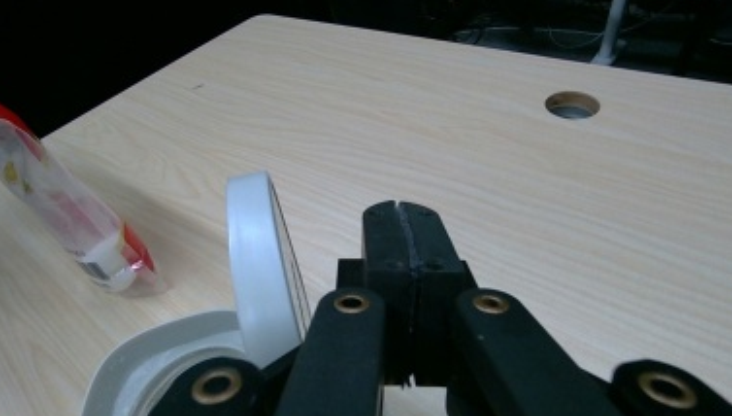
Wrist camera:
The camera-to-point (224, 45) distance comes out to 0.644 m.
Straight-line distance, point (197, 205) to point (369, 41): 0.332 m.
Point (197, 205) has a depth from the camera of 0.394 m.
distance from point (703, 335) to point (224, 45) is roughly 0.659 m
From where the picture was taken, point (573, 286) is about 0.280 m away.
